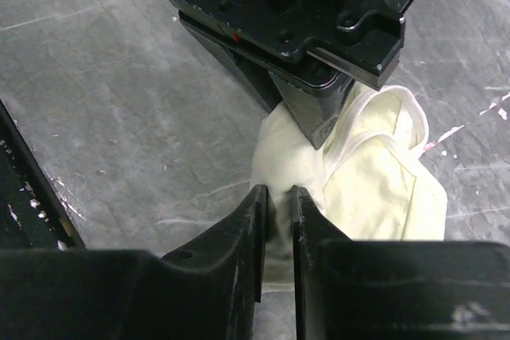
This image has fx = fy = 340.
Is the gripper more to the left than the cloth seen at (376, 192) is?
yes
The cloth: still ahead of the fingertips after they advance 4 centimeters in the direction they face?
no
